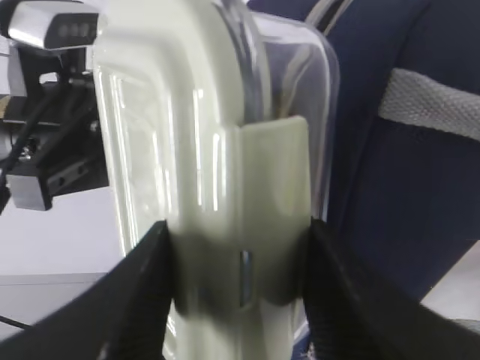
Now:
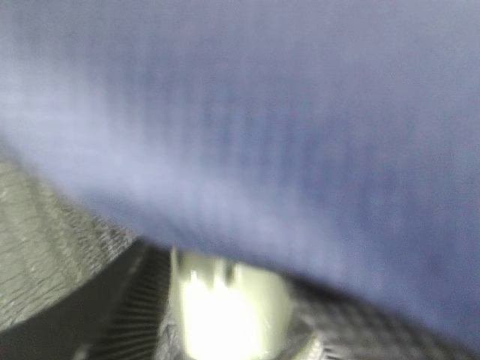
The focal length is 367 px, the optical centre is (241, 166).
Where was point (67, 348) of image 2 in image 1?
on the gripper
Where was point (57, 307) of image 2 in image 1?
on the gripper
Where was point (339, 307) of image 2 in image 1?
on the gripper
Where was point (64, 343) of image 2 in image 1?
on the gripper
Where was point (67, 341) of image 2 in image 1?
on the gripper
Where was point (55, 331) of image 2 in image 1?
on the gripper
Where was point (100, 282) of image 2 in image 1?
on the gripper
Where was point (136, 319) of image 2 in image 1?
on the gripper
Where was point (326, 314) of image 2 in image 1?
on the gripper
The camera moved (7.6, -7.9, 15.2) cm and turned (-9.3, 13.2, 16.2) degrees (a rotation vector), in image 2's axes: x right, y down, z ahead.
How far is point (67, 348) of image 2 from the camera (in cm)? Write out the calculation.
Same point in image 1: it moves with the camera, so can't triangulate
Estimated depth ≈ 5.8 cm
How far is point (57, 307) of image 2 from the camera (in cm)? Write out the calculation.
Same point in image 1: it moves with the camera, so can't triangulate
Estimated depth ≈ 7.2 cm
